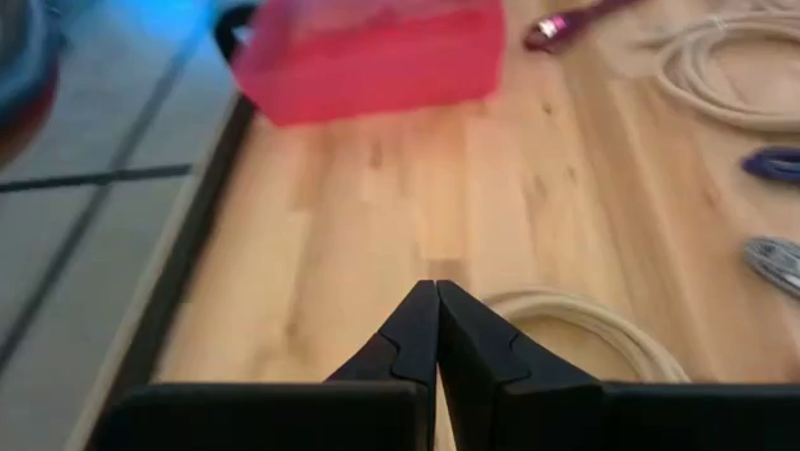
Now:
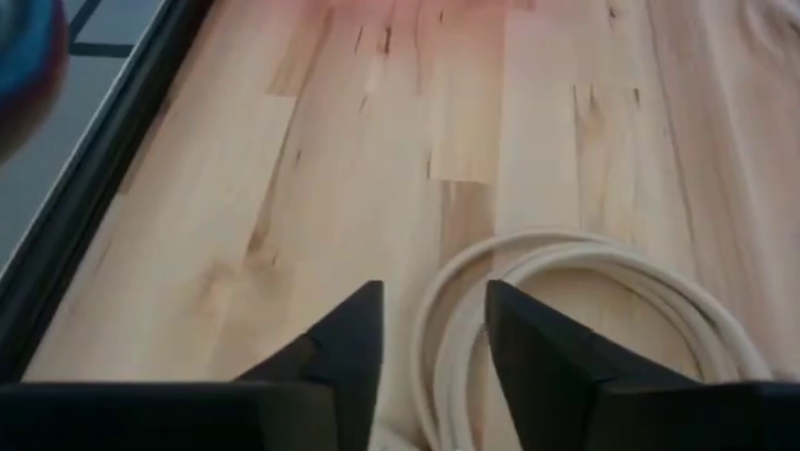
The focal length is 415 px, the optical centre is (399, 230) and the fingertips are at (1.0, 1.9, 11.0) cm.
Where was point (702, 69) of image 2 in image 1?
[621, 146]
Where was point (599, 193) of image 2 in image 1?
[550, 254]
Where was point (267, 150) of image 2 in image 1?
[293, 257]
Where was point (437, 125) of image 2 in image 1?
[419, 218]
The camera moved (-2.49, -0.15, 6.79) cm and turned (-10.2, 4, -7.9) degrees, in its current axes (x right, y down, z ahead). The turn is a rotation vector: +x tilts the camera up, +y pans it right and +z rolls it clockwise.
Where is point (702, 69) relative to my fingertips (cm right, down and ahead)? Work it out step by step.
In image 1: (621, 146)
Lens distortion: small
Corrected for the turn = (621, 146) rotated by (10.2, -4, 7.9) degrees = (609, 101)
Parallax in x = 609 − 702 = -93 px
Pixels from centre = 609 − 399 = 210 px
Depth = (focal length × move right − pixels from centre × move ahead) / parallax = (415 × (-2.49) − 210 × 6.79) / (-93) = (-1033.35 − 1425.9) / (-93) = -2459.25 / (-93) = 26.4 cm
Right of the camera ≈ 19.5 cm
Down from the camera ≈ -10.4 cm
From the fingertips = (right, down, depth) − fingertips = (19.5, -10.4, 26.4) − (1.0, 1.9, 11.0) = (18.5, -12.3, 15.4) cm
Between the fingers? no
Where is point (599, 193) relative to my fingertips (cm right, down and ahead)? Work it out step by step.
In image 1: (550, 254)
Lens distortion: small
Corrected for the turn = (550, 254) rotated by (10.2, -4, 7.9) degrees = (519, 199)
Parallax in x = 519 − 599 = -80 px
Pixels from centre = 519 − 399 = 120 px
Depth = (focal length × move right − pixels from centre × move ahead) / parallax = (415 × (-2.49) − 120 × 6.79) / (-80) = (-1033.35 − 814.8) / (-80) = -1848.15 / (-80) = 23.1 cm
Right of the camera = (x − centre x) × depth / focal length = (599 − 399) × 23.1 / 415 = 11.1 cm
Down from the camera = (y − centre y) × depth / focal length = (193 − 230) × 23.1 / 415 = -2.1 cm
From the fingertips = (right, down, depth) − fingertips = (11.1, -2.1, 23.1) − (1.0, 1.9, 11.0) = (10.1, -4.0, 12.1) cm
Between the fingers? no
